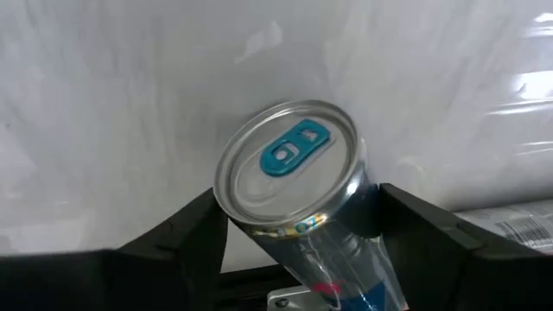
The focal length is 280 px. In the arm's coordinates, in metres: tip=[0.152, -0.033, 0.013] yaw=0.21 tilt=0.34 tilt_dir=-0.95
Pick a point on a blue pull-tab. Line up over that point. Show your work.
Blue pull-tab: at (289, 150)
Going straight down, the gripper lands at: (301, 201)
Gap right in the picture ≈ -0.007 m
Gap up in the picture ≈ 0.027 m
Picture right, in the arm's axes = (cos(yaw), sin(yaw)) = (cos(0.21), sin(0.21)) = (0.978, 0.208)
Picture up, in the arm's axes = (-sin(yaw), cos(yaw)) = (-0.208, 0.978)
Move = gap right * picture right + gap up * picture up = -0.007 * (0.978, 0.208) + 0.027 * (-0.208, 0.978) = (-0.012, 0.025) m
Goal = tip + move = (0.152, -0.033) + (-0.012, 0.025) = (0.140, -0.008) m
Distance to move = sqrt((-0.012)^2 + 0.025^2) = 0.028 m
Lined up before moving (within 0.02 m)? 0.028 >= 0.02, so no
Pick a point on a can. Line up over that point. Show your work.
Can: at (295, 190)
Going straight down, the gripper lands at: (301, 201)
Gap right in the picture ≈ -0.007 m
Gap up in the picture ≈ 0.023 m
Picture right, in the arm's axes = (cos(yaw), sin(yaw)) = (cos(0.21), sin(0.21)) = (0.978, 0.208)
Picture up, in the arm's axes = (-sin(yaw), cos(yaw)) = (-0.208, 0.978)
Move = gap right * picture right + gap up * picture up = -0.007 * (0.978, 0.208) + 0.023 * (-0.208, 0.978) = (-0.012, 0.021) m
Goal = tip + move = (0.152, -0.033) + (-0.012, 0.021) = (0.140, -0.012) m
Distance to move = sqrt((-0.012)^2 + 0.021^2) = 0.024 m
Lined up before moving (within 0.02 m)? 0.024 >= 0.02, so no
